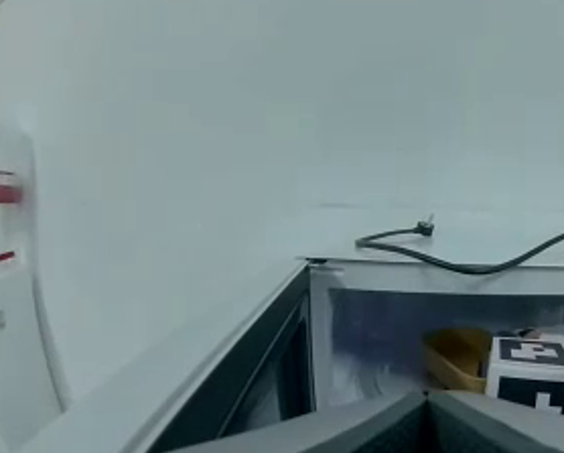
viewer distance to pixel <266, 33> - 0.708 metres.
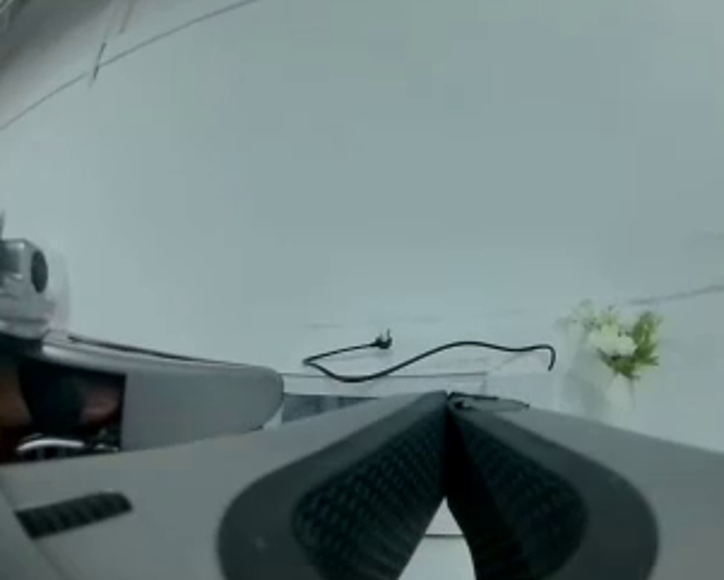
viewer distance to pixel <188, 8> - 1.284 metres.
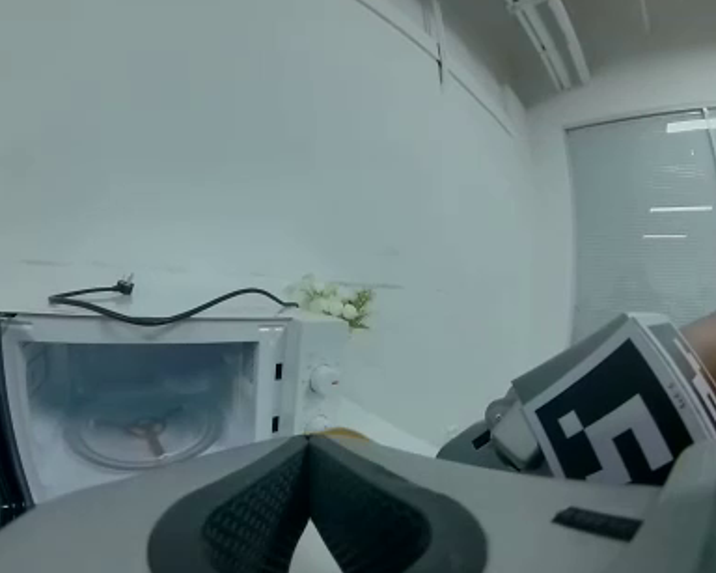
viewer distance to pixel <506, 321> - 1.747 metres.
